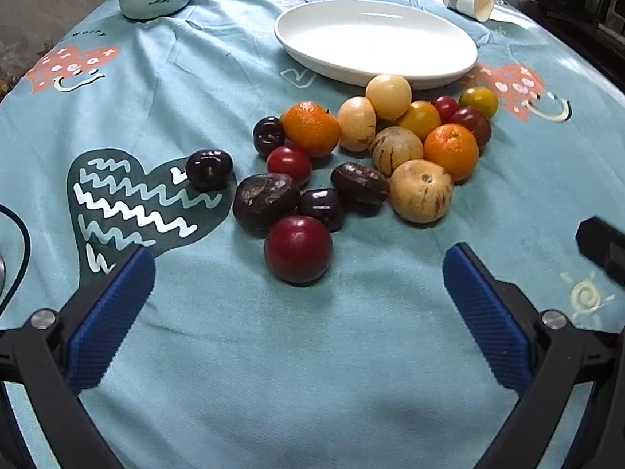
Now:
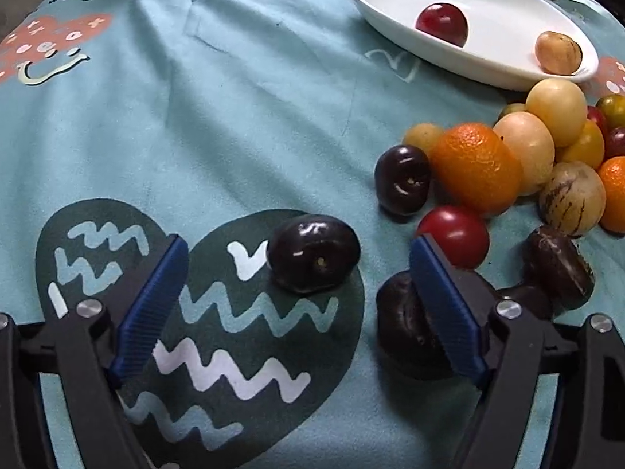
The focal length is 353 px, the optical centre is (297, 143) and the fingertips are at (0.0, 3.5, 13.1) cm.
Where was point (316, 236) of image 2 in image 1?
[208, 155]
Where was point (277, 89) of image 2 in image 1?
[217, 94]
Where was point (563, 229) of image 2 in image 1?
[382, 169]
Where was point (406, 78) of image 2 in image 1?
[301, 86]
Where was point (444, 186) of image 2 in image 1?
[288, 138]
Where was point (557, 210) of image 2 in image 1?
[376, 157]
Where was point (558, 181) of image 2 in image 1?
[377, 138]
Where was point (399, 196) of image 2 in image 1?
[263, 144]
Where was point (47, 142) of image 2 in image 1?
[77, 122]
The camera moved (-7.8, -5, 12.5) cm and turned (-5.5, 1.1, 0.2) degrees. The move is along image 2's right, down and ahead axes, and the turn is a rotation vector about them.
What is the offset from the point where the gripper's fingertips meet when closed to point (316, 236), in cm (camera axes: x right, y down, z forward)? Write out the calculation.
Same point in image 1: (208, 155)
Lens distortion: small
With the camera's turn undone = (208, 155) rotated by (5.5, -1.1, -0.2) degrees = (201, 121)
Parallax in x = 201 - 316 = -115 px
Pixels from centre = 201 - 297 = -96 px
Depth = (focal length * move right - pixels from centre * move ahead) / parallax = (353 * (-7.8) - (-96) * 12.5) / (-115) = (-2753.4 - (-1200)) / (-115) = -1553.4 / (-115) = 13.5 cm
Right of the camera = (x - centre x) * depth / focal length = (316 - 297) * 13.5 / 353 = 0.7 cm
Down from the camera = (y - centre y) * depth / focal length = (236 - 143) * 13.5 / 353 = 3.6 cm
From the fingertips = (right, down, depth) - fingertips = (0.7, 3.6, 13.5) - (0.0, 3.5, 13.1) = (0.7, 0.1, 0.4) cm
Between the fingers? yes
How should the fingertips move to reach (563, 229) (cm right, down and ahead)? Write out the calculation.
Same point in image 1: (382, 169)
Lens distortion: too large to triangulate
Depth ≈ 14.1 cm
Right of the camera ≈ 13.8 cm
Down from the camera ≈ 4.5 cm
From the fingertips = (right, down, depth) - fingertips = (13.8, 4.5, 14.1) - (0.0, 3.5, 13.1) = (13.8, 1.0, 1.0) cm
Between the fingers? no
